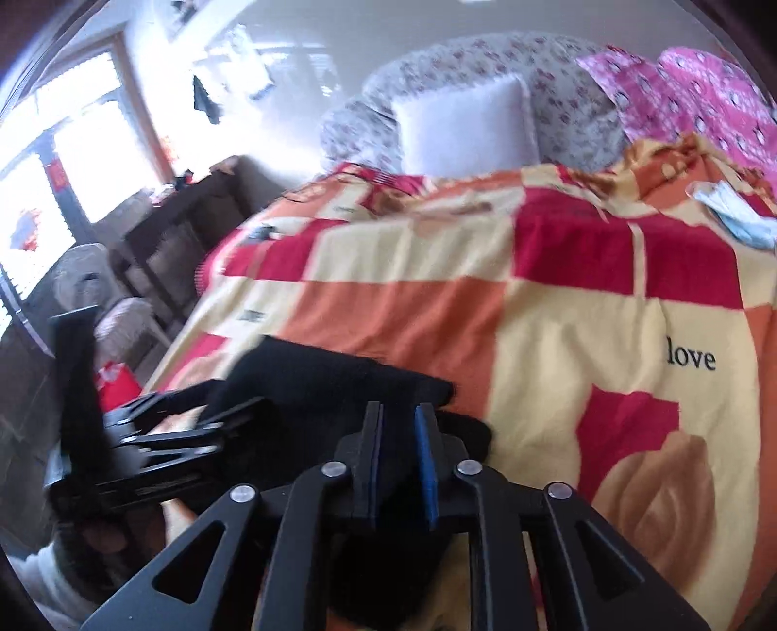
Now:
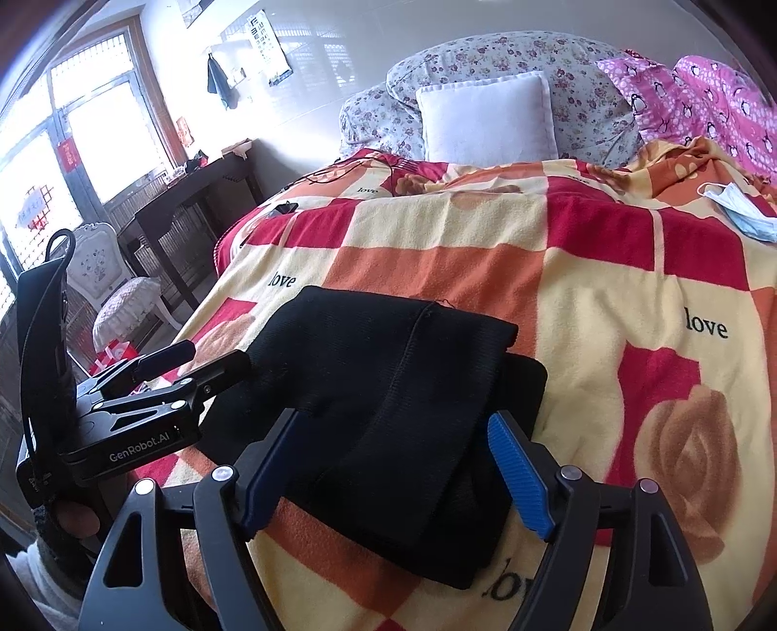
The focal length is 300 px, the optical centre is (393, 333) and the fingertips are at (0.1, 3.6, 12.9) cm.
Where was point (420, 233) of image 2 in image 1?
[380, 265]
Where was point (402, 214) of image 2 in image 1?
[364, 244]
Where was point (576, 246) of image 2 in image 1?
[544, 274]
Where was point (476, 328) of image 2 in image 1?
[410, 388]
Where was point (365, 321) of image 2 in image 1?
[308, 378]
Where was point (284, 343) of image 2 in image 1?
[236, 396]
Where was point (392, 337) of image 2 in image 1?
[331, 398]
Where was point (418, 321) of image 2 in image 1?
[353, 383]
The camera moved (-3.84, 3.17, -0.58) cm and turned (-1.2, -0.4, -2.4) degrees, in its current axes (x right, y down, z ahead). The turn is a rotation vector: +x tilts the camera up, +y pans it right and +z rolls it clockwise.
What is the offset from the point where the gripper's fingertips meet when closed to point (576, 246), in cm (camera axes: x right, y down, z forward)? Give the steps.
In image 1: (544, 274)
Lens distortion: too large to triangulate
Depth by eye ≈ 23.4 cm
Right of the camera ≈ 17.1 cm
Down from the camera ≈ -8.2 cm
Offset = (right, down, depth) − fingertips = (17.1, -8.2, 23.4) − (0.1, 3.6, 12.9) = (17.0, -11.8, 10.5) cm
If I closed now, would that point be between the fingertips? no
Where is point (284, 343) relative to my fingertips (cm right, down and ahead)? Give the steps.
In image 1: (236, 396)
Lens distortion: too large to triangulate
Depth by eye ≈ 19.9 cm
Right of the camera ≈ -7.6 cm
Down from the camera ≈ 0.7 cm
Offset = (right, down, depth) − fingertips = (-7.6, 0.7, 19.9) − (0.1, 3.6, 12.9) = (-7.7, -2.9, 7.0) cm
If I closed now, would that point be between the fingertips? no
